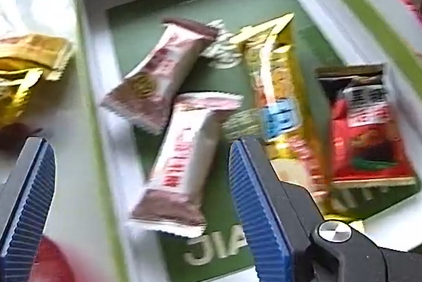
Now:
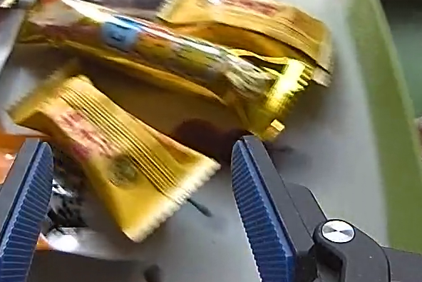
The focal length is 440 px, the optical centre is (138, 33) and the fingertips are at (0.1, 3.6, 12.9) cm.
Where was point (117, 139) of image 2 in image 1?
out of view
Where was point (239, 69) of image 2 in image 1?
out of view
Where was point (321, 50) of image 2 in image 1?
[58, 57]
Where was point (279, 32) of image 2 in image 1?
[20, 53]
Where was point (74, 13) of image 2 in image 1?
out of view
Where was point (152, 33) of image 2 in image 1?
out of view
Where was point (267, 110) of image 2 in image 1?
[12, 105]
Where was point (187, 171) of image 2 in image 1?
out of view
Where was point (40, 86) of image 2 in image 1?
out of view
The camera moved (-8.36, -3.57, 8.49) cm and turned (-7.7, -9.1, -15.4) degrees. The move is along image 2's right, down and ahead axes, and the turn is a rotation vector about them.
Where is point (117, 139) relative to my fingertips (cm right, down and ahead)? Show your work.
Same point in image 1: out of view, so can't triangulate
Estimated depth ≈ 14.9 cm
Right of the camera = (x − centre x) × depth / focal length = (117 − 138) × 14.9 / 440 = -0.7 cm
Down from the camera = (y − centre y) × depth / focal length = (139 − 33) × 14.9 / 440 = 3.6 cm
From the fingertips = (right, down, depth) − fingertips = (-0.7, 3.6, 14.9) − (0.1, 3.6, 12.9) = (-0.8, 0.0, 2.0) cm
Would closing now pinch that exact spot? no
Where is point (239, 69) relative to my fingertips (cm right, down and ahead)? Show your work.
Same point in image 1: out of view, so can't triangulate
Estimated depth ≈ 16.3 cm
Right of the camera = (x − centre x) × depth / focal length = (239 − 138) × 16.3 / 440 = 3.7 cm
Down from the camera = (y − centre y) × depth / focal length = (69 − 33) × 16.3 / 440 = 1.3 cm
From the fingertips = (right, down, depth) − fingertips = (3.7, 1.3, 16.3) − (0.1, 3.6, 12.9) = (3.6, -2.3, 3.4) cm
Would closing now pinch that exact spot? no
